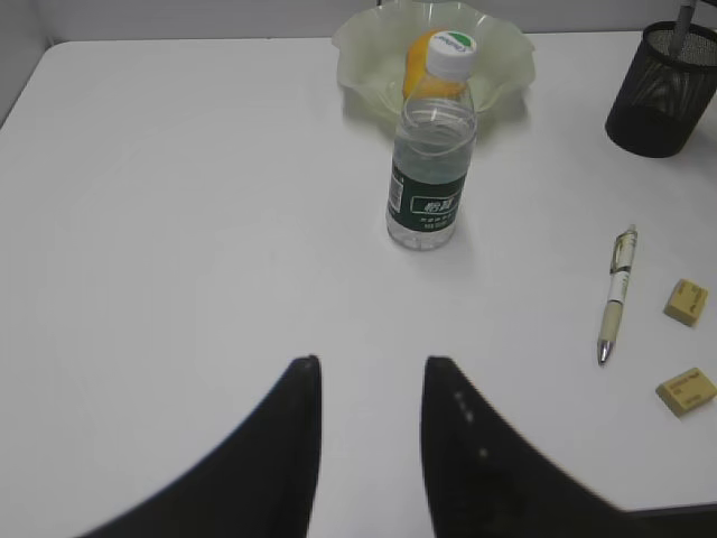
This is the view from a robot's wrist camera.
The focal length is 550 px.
hey, in this photo is the yellow eraser near (690, 389) on the left or right side of the bottle near (437, 128)?
a. left
b. right
b. right
If the robot picked up the pen near (623, 252), which horizontal direction would it need to carry it to reach the bottle near (437, 128)?
a. right
b. left
b. left
Would the bottle near (437, 128) be narrow enough to fit between fingers spread 31 millimeters apart?
a. Yes
b. No
b. No
Relative to the bottle near (437, 128), is the pen near (623, 252) up or down in the image?
a. up
b. down
b. down
